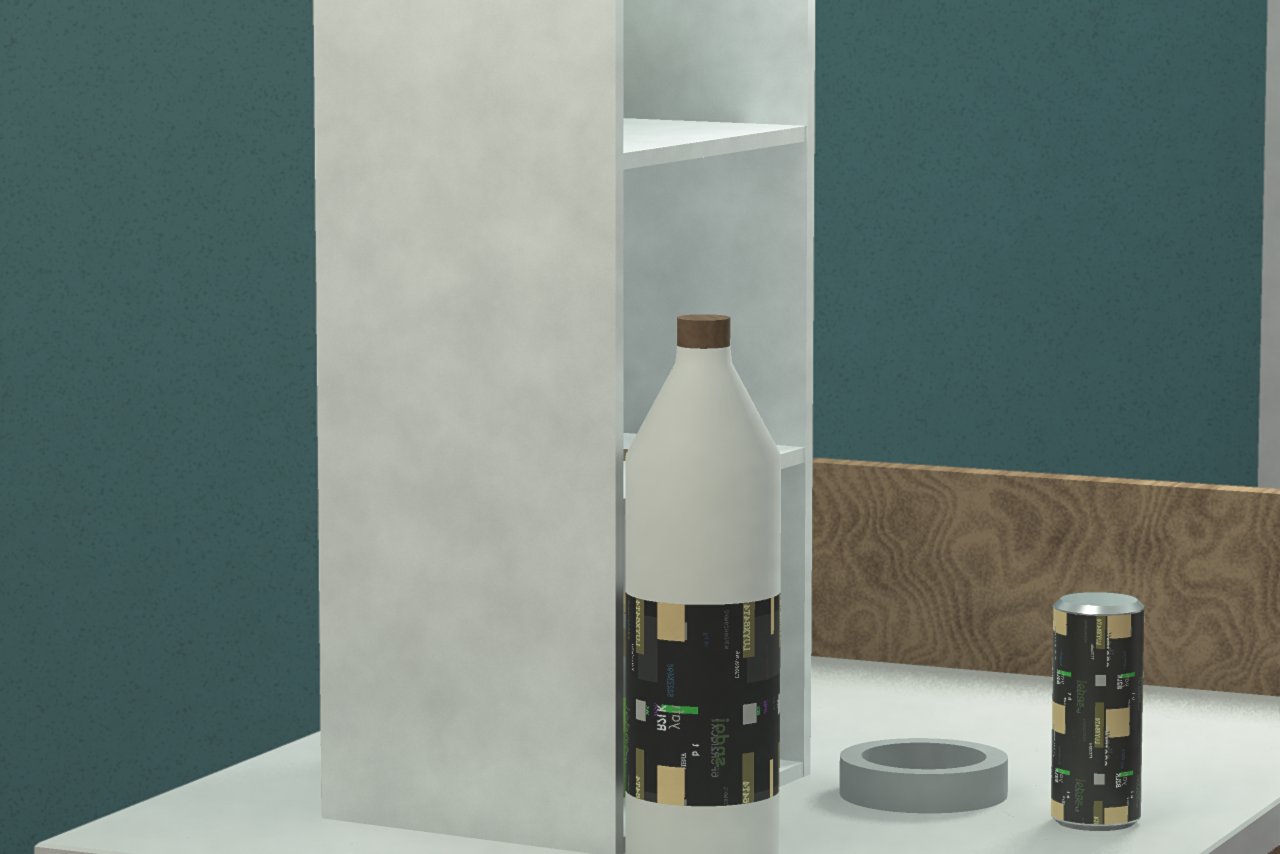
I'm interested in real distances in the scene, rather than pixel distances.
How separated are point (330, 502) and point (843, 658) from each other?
0.62 metres

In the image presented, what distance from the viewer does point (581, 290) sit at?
8.387 feet

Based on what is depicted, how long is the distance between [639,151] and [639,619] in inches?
10.41

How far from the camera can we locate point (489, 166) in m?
2.58

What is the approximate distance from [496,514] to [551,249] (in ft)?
0.52

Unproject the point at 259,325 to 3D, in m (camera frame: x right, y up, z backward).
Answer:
(-0.457, 0.122, -5.439)

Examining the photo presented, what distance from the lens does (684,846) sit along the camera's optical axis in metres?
2.55

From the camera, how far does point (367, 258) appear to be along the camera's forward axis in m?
2.62

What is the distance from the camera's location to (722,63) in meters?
2.76

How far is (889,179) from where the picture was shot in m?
5.62

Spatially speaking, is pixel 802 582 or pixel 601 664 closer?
pixel 601 664

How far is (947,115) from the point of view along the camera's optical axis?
562.2 centimetres

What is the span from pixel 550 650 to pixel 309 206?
9.470 feet

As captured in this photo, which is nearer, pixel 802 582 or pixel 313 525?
pixel 802 582

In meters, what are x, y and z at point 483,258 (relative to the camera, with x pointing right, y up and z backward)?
(-0.089, 0.096, -2.585)

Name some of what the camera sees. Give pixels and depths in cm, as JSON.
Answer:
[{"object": "bottle", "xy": [702, 611], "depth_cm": 252.5}]

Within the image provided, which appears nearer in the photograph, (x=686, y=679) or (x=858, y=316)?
(x=686, y=679)

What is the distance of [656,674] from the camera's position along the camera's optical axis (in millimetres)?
2539
